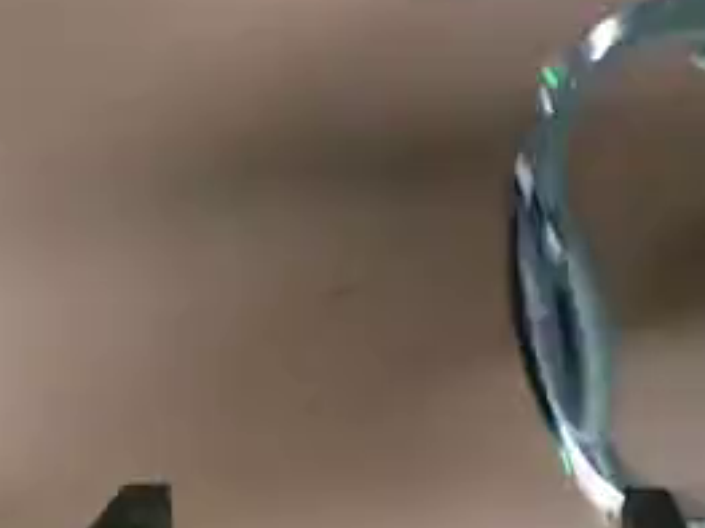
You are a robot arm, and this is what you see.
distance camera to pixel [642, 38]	37 cm
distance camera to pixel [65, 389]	48 cm
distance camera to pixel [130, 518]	14 cm
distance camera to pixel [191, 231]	44 cm
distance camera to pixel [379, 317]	43 cm
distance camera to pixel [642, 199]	39 cm
